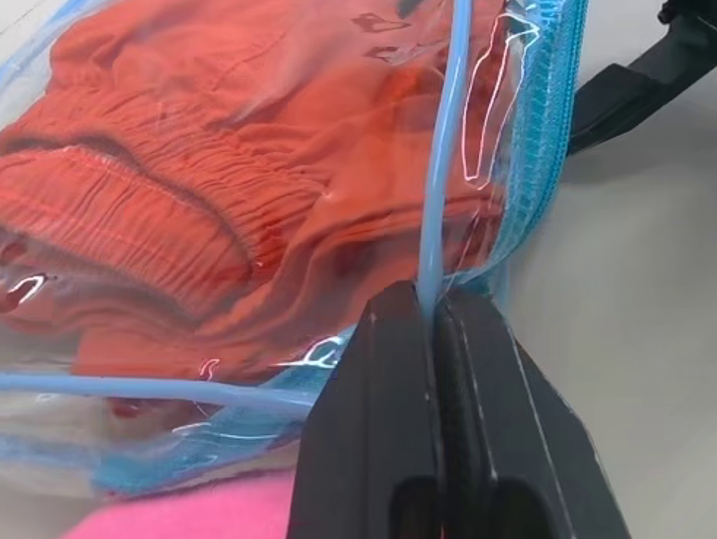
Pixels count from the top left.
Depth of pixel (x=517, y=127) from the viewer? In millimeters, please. 108mm
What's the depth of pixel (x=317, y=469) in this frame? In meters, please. 0.060m
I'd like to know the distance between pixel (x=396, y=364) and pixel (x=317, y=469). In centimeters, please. 1.5cm
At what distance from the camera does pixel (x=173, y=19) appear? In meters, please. 0.194m
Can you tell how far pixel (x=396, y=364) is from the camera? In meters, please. 0.069m
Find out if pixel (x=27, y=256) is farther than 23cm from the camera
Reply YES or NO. NO
